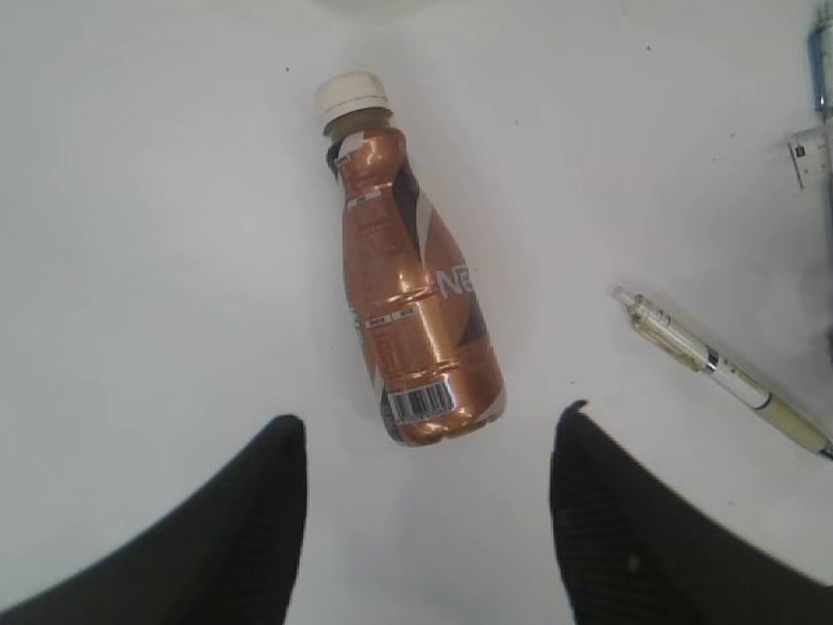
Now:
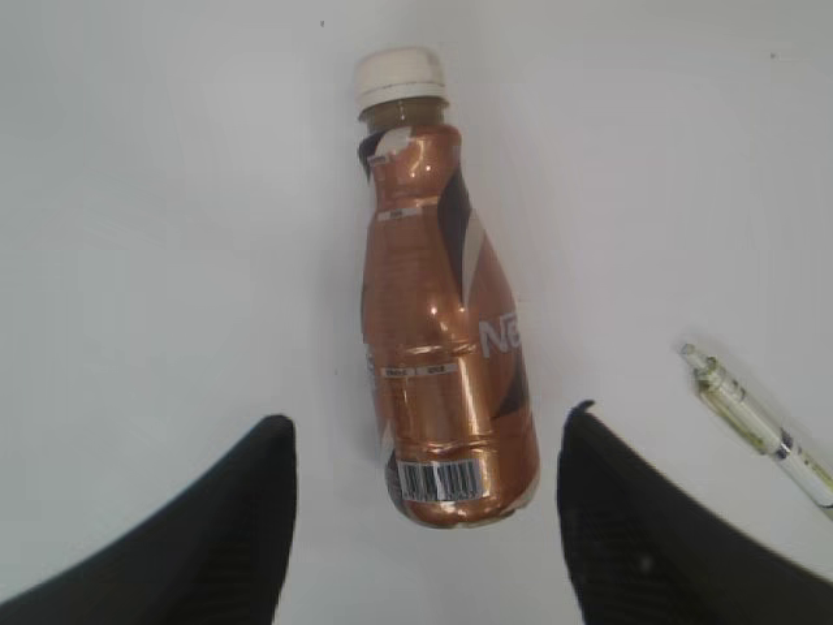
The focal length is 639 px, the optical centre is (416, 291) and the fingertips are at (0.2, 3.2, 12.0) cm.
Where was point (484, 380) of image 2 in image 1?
[446, 317]
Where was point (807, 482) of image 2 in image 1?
[737, 388]
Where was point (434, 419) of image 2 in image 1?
[411, 353]
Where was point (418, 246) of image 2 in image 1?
[380, 220]
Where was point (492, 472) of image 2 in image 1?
[462, 388]
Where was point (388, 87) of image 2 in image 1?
[342, 104]
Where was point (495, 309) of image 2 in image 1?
[447, 261]
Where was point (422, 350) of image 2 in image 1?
[393, 299]
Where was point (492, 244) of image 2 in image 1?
[439, 214]
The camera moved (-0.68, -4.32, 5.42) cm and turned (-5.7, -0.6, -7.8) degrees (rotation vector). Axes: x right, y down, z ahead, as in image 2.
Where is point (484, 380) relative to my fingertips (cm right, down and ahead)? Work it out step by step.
Match in image 1: (446, 317)
Lens distortion: small
With the camera's turn undone = (446, 317) rotated by (5.7, 0.6, 7.8) degrees = (453, 258)
Disparity in y = 258 - 380 = -122 px
Pixels from centre = 258 - 291 = -33 px
Depth = (focal length × move down - pixels from centre × move ahead) / disparity = (639 × (-4.32) - (-33) × 5.42) / (-122) = (-2760.48 - (-178.86)) / (-122) = -2581.62 / (-122) = 21.2 cm
Right of the camera = (x - centre x) × depth / focal length = (484 - 416) × 21.2 / 639 = 2.3 cm
Down from the camera = (y - centre y) × depth / focal length = (380 - 291) × 21.2 / 639 = 3.0 cm
From the fingertips = (right, down, depth) - fingertips = (2.3, 3.0, 21.2) - (0.2, 3.2, 12.0) = (2.1, -0.2, 9.2) cm
Between the fingers? no
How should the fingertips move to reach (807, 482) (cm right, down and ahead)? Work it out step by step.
Match in image 1: (737, 388)
Lens distortion: small
With the camera's turn undone = (737, 388) rotated by (5.7, 0.6, 7.8) degrees = (729, 367)
Disparity in y = 367 - 482 = -115 px
Pixels from centre = 367 - 291 = 76 px
Depth = (focal length × move down - pixels from centre × move ahead) / disparity = (639 × (-4.32) - 76 × 5.42) / (-115) = (-2760.48 - 411.92) / (-115) = -3172.4 / (-115) = 27.6 cm
Right of the camera ≈ 16.7 cm
Down from the camera ≈ 8.2 cm
From the fingertips = (right, down, depth) - fingertips = (16.7, 8.2, 27.6) - (0.2, 3.2, 12.0) = (16.5, 5.0, 15.6) cm
Between the fingers? no
